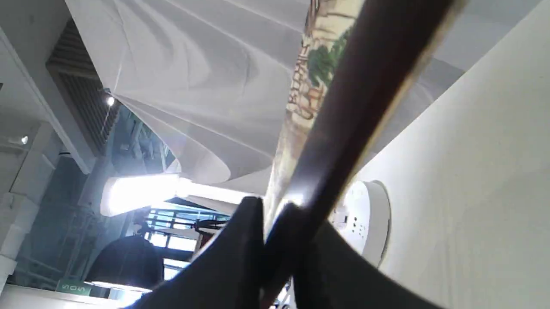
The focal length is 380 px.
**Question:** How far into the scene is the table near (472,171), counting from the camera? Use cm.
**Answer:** Roughly 39.6 cm.

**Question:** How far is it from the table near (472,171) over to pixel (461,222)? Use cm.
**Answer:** Roughly 5.4 cm.

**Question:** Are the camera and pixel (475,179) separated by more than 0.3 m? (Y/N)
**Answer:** Y.

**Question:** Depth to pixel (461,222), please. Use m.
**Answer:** Roughly 0.393 m.

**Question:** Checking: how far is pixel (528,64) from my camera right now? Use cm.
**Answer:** Roughly 35.7 cm.

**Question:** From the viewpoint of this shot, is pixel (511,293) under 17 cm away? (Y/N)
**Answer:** N.

